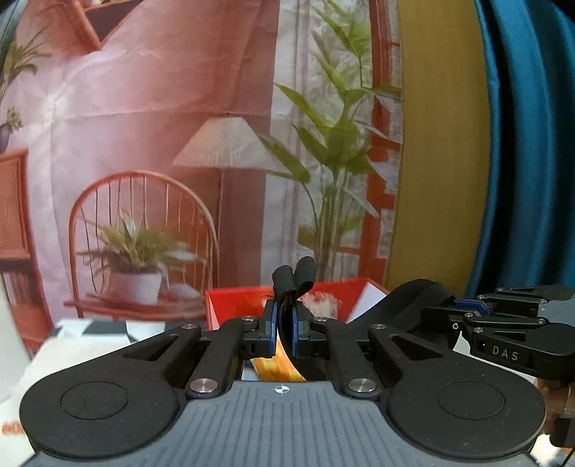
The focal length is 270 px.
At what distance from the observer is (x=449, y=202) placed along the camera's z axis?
2.207 feet

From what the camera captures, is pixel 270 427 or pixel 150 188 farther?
pixel 150 188

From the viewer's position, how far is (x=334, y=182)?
0.669 metres

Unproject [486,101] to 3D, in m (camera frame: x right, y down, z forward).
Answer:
(0.609, -0.421, 0.547)

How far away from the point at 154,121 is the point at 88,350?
0.502 m

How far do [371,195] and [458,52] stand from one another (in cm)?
57.6

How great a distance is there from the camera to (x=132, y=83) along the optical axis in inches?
18.62

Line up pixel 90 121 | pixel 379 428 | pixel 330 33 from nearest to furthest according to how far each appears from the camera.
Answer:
pixel 379 428 < pixel 90 121 < pixel 330 33

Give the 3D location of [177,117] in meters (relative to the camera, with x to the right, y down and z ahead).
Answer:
(-0.238, -0.281, 0.529)

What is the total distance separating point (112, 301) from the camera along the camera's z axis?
23.45 inches

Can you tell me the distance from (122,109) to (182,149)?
0.188 m

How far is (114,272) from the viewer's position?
0.581 meters

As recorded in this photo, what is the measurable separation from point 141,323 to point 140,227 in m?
0.223

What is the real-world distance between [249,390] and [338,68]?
28.96 inches

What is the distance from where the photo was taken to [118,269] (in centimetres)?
58.1

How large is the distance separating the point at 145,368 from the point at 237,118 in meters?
0.599

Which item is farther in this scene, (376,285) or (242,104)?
(242,104)

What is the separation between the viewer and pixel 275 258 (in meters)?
0.690

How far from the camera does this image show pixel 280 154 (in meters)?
0.615

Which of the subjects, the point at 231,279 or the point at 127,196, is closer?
the point at 127,196

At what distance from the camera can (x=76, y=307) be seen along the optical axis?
0.571m

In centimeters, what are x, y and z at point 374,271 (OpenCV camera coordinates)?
(27.3, 8.7, 77.0)

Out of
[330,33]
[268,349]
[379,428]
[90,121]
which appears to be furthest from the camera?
[330,33]
